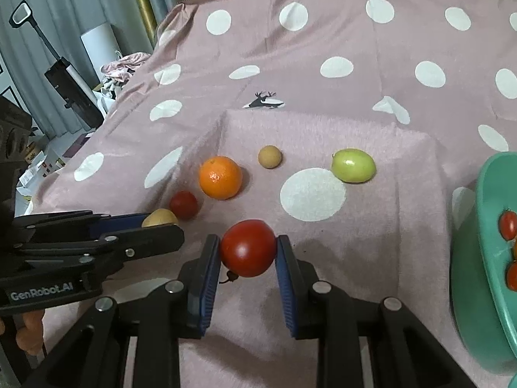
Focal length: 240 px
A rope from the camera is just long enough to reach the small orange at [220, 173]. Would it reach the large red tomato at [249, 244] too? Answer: Yes.
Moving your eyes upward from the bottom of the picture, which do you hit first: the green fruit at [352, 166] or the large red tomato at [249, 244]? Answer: The large red tomato.
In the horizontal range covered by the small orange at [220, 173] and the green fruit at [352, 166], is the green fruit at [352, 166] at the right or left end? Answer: Right.
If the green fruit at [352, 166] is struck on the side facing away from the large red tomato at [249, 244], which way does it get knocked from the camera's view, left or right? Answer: Left.
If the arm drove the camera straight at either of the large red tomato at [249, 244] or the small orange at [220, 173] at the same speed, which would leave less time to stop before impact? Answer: The large red tomato.
